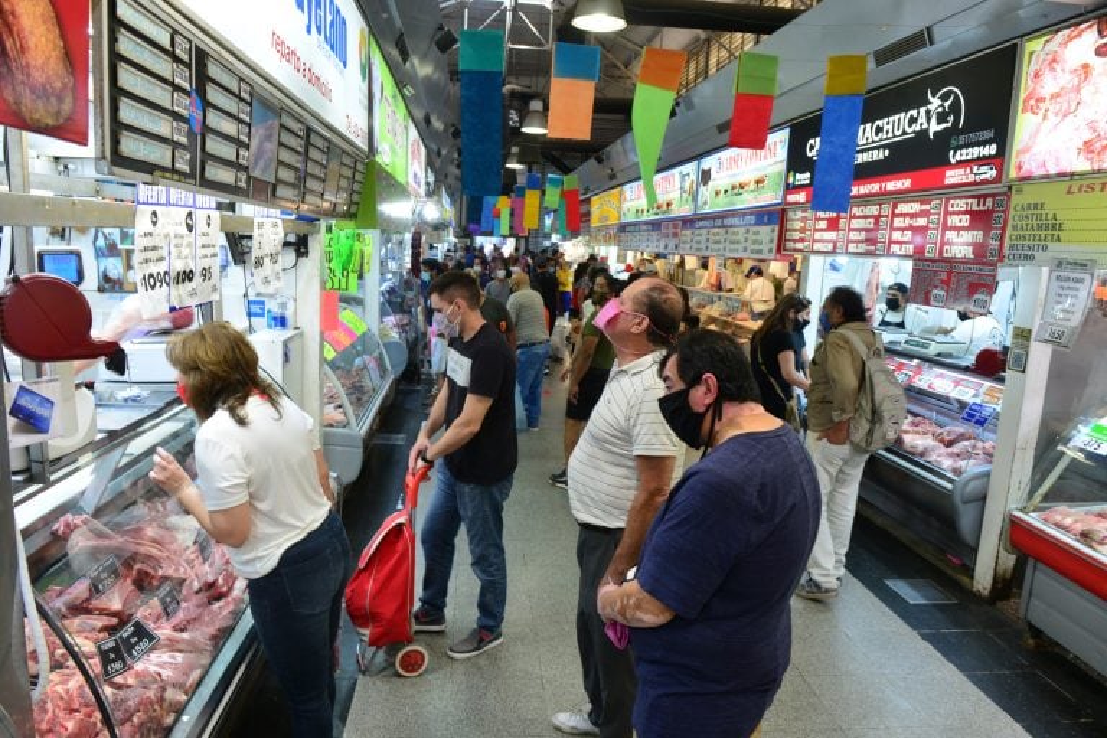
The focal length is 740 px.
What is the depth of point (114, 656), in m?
2.316
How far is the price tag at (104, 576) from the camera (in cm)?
258.8
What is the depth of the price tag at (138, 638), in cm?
247.3
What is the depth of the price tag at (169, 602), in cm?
286.1
